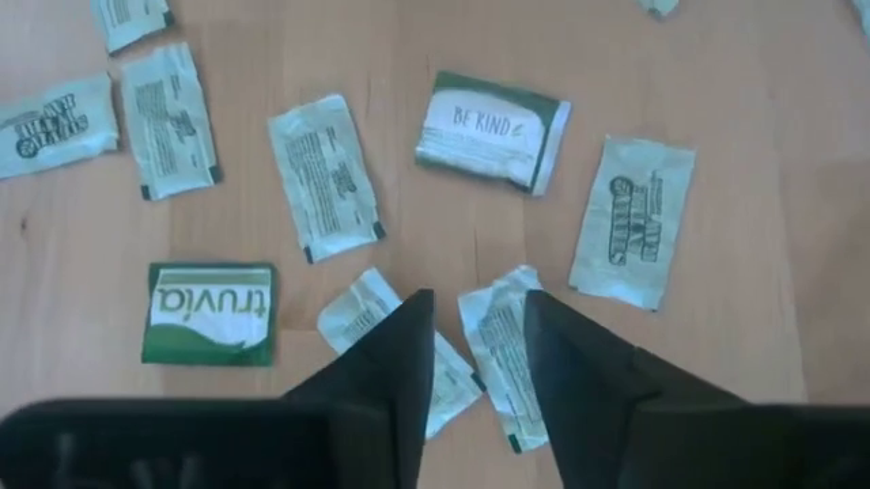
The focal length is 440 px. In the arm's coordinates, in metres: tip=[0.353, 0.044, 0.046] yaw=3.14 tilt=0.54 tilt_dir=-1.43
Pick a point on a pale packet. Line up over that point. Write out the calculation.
Pale packet: pixel (59, 127)
Spot straight below the gripper: (475, 319)
Error right in the picture ~ -0.173 m
Error up in the picture ~ 0.079 m
Picture right, in the arm's axes = (cos(yaw), sin(yaw)) = (cos(3.14), sin(3.14)) = (-1.000, 0.002)
Picture up, in the arm's axes = (-sin(yaw), cos(yaw)) = (-0.002, -1.000)
Move = error right * picture right + error up * picture up = -0.173 * (-1.000, 0.002) + 0.079 * (-0.002, -1.000) = (0.173, -0.079) m
Goal = tip + move = (0.353, 0.044) + (0.173, -0.079) = (0.526, -0.035) m
Distance to move = sqrt(0.173**2 + (-0.079)**2) = 0.190 m
Lined up before moving (within 0.02 m)? 0.190 >= 0.02, so no
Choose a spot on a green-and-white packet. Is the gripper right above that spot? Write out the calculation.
Green-and-white packet: pixel (494, 304)
Spot straight below the gripper: (475, 319)
Error right in the picture ~ 0.007 m
Error up in the picture ~ 0.005 m
Picture right, in the arm's axes = (cos(yaw), sin(yaw)) = (cos(3.14), sin(3.14)) = (-1.000, 0.002)
Picture up, in the arm's axes = (-sin(yaw), cos(yaw)) = (-0.002, -1.000)
Move = error right * picture right + error up * picture up = 0.007 * (-1.000, 0.002) + 0.005 * (-0.002, -1.000) = (-0.007, -0.005) m
Goal = tip + move = (0.353, 0.044) + (-0.007, -0.005) = (0.346, 0.039) m
Distance to move = sqrt((-0.007)**2 + (-0.005)**2) = 0.009 m
Lined up (within 0.02 m)? 0.009 < 0.02, so yes
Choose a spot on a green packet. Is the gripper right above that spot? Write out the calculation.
Green packet: pixel (210, 325)
Spot straight below the gripper: (475, 319)
Error right in the picture ~ -0.102 m
Error up in the picture ~ -0.003 m
Picture right, in the arm's axes = (cos(yaw), sin(yaw)) = (cos(3.14), sin(3.14)) = (-1.000, 0.002)
Picture up, in the arm's axes = (-sin(yaw), cos(yaw)) = (-0.002, -1.000)
Move = error right * picture right + error up * picture up = -0.102 * (-1.000, 0.002) + (-0.003) * (-0.002, -1.000) = (0.102, 0.003) m
Goal = tip + move = (0.353, 0.044) + (0.102, 0.003) = (0.455, 0.047) m
Distance to move = sqrt(0.102**2 + 0.003**2) = 0.102 m
Lined up (within 0.02 m)? 0.102 >= 0.02, so no
